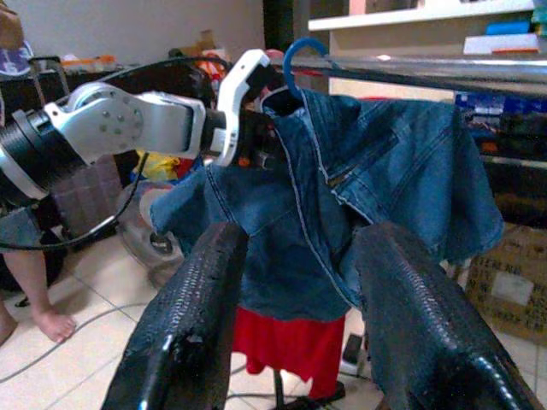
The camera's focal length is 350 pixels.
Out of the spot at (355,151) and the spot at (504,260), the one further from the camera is the spot at (504,260).
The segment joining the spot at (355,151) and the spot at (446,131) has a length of 10.2 centimeters.
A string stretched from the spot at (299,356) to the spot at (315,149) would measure 51.2 centimeters.
